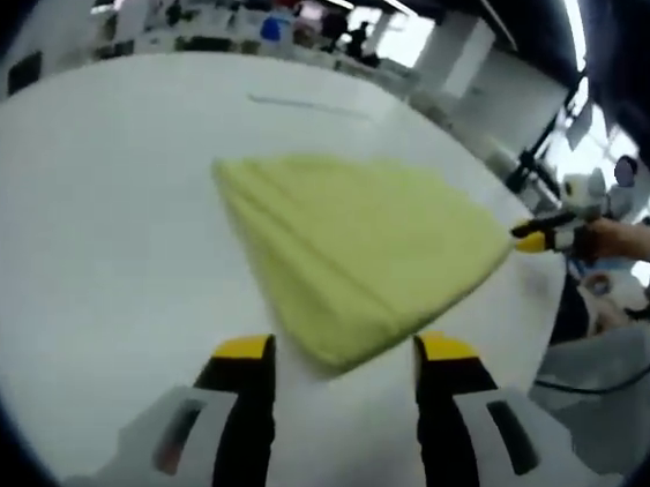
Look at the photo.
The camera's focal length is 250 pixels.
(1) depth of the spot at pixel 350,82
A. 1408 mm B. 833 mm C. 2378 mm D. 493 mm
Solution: B.
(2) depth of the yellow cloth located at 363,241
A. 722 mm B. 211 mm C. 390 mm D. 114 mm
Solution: B.
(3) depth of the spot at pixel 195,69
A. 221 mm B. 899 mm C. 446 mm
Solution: C.
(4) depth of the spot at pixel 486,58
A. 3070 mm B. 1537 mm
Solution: A.
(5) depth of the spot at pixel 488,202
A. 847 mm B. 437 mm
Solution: B.
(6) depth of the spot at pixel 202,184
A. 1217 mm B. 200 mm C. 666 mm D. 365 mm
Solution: B.
